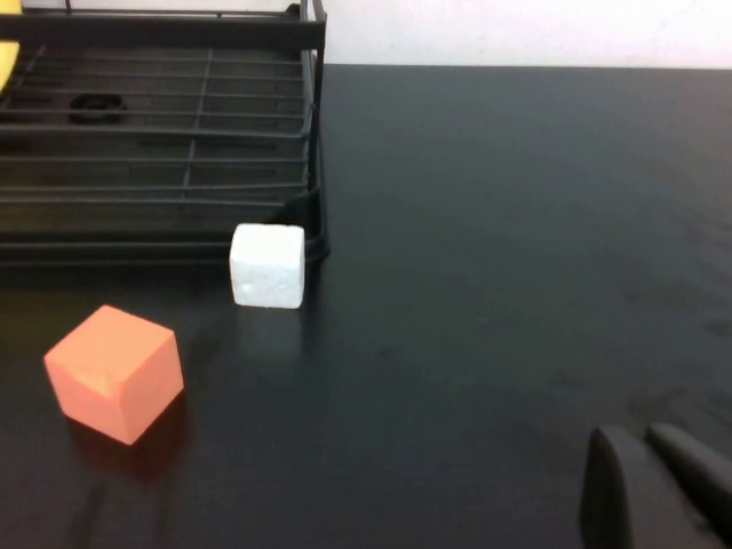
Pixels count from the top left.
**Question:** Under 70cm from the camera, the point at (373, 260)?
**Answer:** Yes

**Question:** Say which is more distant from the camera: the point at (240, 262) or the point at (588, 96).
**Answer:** The point at (588, 96)

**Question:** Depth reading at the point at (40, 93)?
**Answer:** ~49.6cm

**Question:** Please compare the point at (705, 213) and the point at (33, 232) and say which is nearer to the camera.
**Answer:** The point at (33, 232)

